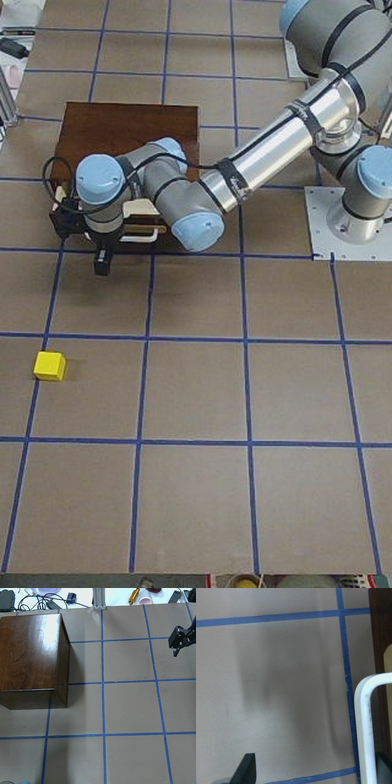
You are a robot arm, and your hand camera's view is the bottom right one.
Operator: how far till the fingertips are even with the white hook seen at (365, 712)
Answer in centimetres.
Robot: Approx. 0.8 centimeters.
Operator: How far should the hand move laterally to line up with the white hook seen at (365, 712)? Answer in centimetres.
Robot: 4.5 centimeters right.
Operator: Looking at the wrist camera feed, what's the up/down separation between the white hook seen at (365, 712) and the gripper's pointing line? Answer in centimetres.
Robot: I'd say 3.6 centimeters up.
